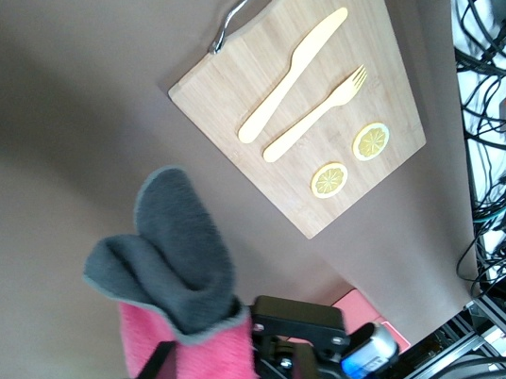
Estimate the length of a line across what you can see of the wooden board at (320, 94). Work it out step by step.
Physical size ≈ 24.4 cm
Endpoints: (237, 165), (393, 34)
Size in pixels = √((393 − 237)² + (165 − 34)²) = 204 px
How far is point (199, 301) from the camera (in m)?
0.192
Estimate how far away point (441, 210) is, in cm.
75.6
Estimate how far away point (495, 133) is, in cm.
64.4
